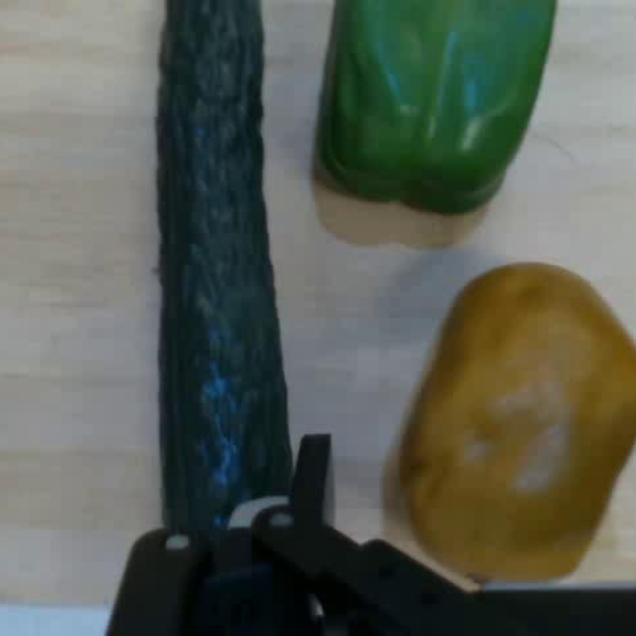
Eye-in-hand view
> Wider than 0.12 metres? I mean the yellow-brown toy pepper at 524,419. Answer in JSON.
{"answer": false}
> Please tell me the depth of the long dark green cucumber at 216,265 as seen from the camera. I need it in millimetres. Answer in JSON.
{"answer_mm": 239}
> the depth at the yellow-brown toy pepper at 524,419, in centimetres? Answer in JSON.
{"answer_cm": 20.5}
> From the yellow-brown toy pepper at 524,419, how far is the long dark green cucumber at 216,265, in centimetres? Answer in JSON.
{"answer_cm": 10.0}
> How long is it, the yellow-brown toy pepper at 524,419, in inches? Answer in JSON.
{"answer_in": 3.5}
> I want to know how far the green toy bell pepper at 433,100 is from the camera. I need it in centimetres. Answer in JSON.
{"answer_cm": 22.9}
